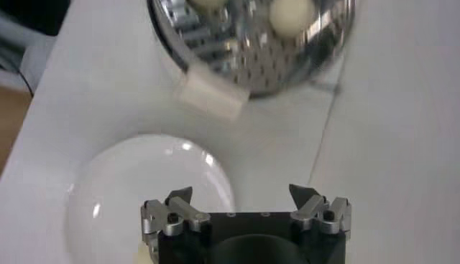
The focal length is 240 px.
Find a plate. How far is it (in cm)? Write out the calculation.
Position in the image: (130, 186)
Edge pixels: (69, 233), (213, 156)
Apparent size = sqrt((213 - 69)^2 + (233 - 156)^2) = 163 px
Actual size ≈ 29.1 cm
Depth = focal length * actual size / apparent size = 240 * 29.1 / 163 = 42.8 cm
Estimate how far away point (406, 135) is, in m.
0.653
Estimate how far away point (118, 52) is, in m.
0.451
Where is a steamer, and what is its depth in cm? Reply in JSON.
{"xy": [251, 44], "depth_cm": 37.5}
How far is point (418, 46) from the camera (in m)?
0.670
